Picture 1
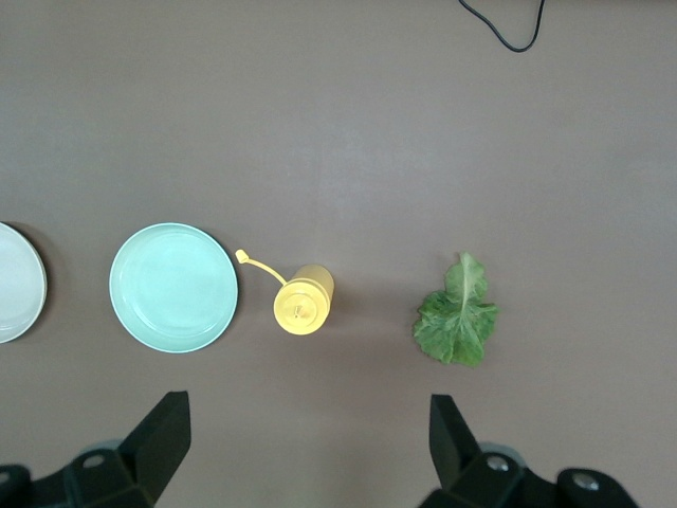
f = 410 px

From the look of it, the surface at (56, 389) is 0.669 metres from the camera.
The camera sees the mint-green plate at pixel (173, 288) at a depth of 0.632 metres.
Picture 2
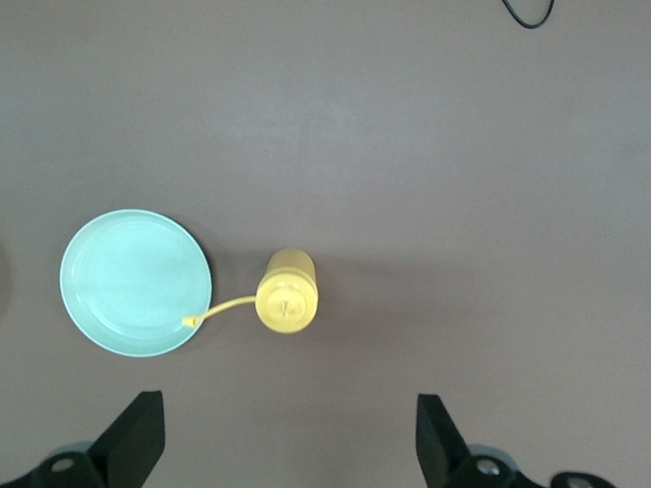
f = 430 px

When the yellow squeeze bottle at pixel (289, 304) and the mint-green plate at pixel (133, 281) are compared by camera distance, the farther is the mint-green plate.
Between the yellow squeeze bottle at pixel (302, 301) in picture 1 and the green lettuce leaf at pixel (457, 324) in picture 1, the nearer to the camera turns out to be the yellow squeeze bottle.
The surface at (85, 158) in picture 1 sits 0.626 metres from the camera.
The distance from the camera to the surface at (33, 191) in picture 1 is 0.636 metres.
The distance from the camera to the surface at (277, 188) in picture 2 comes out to 0.574 metres.
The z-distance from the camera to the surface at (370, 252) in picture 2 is 0.589 metres.
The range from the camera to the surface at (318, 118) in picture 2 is 0.562 metres.
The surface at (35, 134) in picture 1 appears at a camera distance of 0.627 metres.
